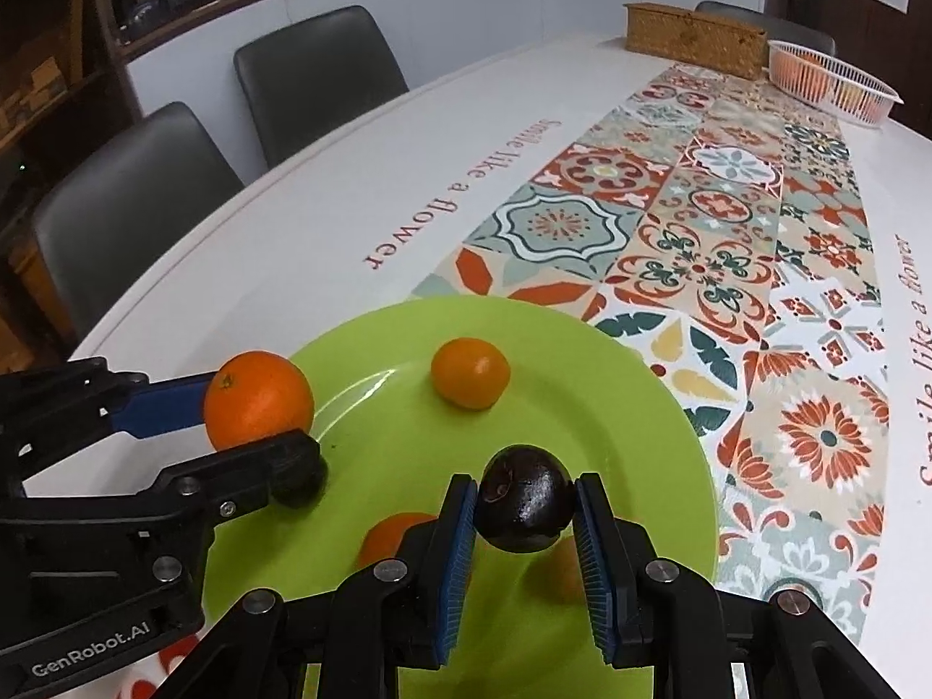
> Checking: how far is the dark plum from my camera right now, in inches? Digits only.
4.2
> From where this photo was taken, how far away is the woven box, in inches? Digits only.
22.9
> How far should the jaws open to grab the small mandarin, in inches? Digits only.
1.4
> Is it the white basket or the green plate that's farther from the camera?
white basket
